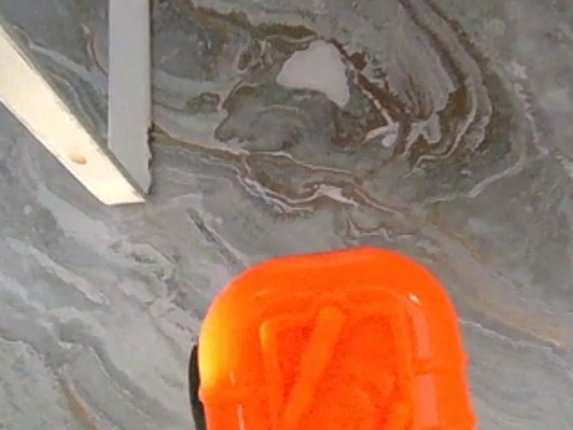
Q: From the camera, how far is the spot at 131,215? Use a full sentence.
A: The camera depth at the spot at 131,215 is 19.7 cm.
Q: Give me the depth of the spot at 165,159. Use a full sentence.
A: The distance between the camera and the spot at 165,159 comes out to 20.1 cm.
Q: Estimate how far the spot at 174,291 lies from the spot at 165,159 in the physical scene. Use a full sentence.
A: The straight-line distance between the spot at 165,159 and the spot at 174,291 is 3.8 cm.
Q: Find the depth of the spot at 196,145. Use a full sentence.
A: The spot at 196,145 lies at roughly 20.1 cm from the camera.
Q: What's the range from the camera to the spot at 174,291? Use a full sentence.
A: By my estimate, the spot at 174,291 is 18.9 cm from the camera.
